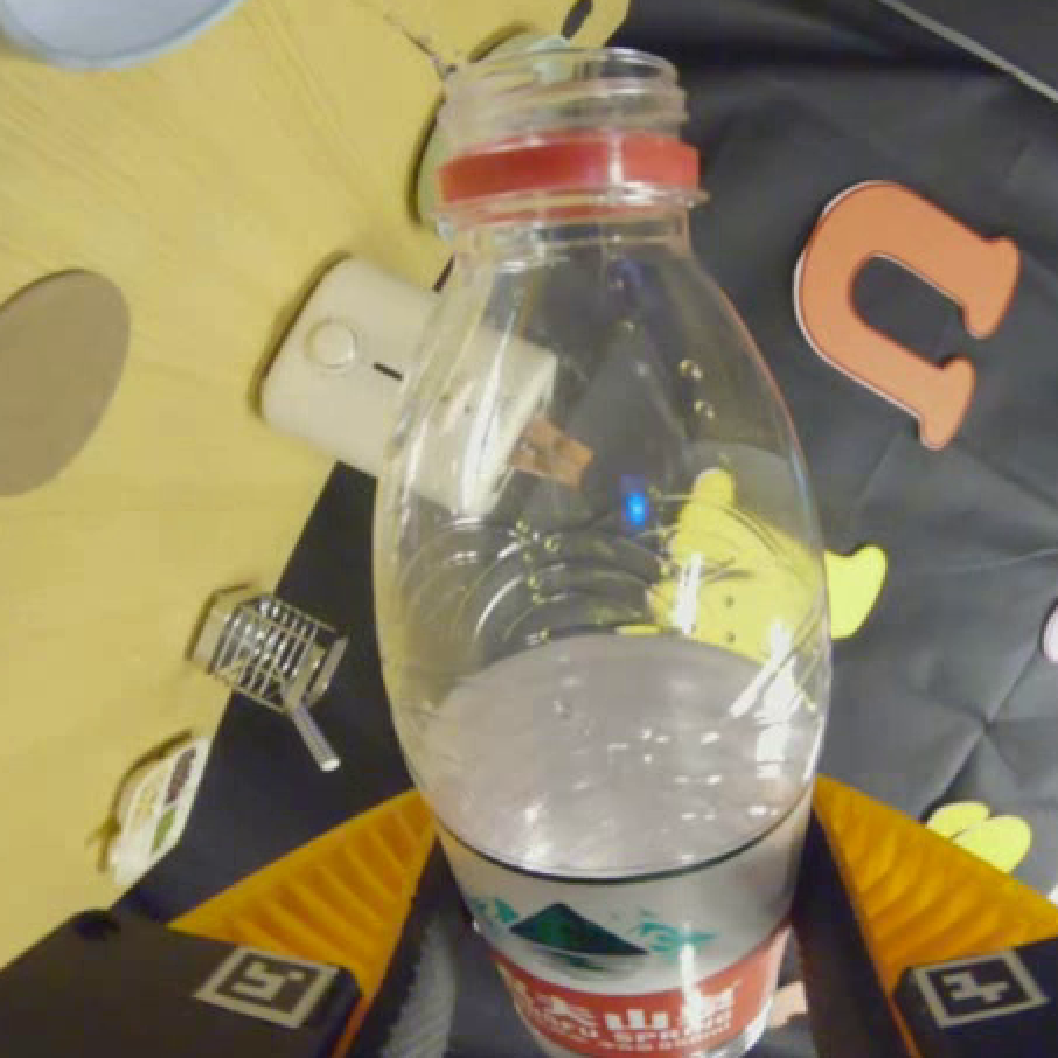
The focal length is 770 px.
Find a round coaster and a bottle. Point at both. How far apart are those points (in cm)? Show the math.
Round coaster: at (38, 381), depth ≈ 23.3 cm
Bottle: at (608, 550), depth ≈ 9.0 cm
Gap in the image plane ≈ 23.7 cm
Depth gap = 23.3 − 9.0 = 14.3 cm
Total distance = √(gap in the image plane² + depth gap²) = √(23.7² + 14.3²) = 27.7 cm
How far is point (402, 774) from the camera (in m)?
0.77
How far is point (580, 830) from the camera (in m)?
0.09
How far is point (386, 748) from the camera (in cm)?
76.4
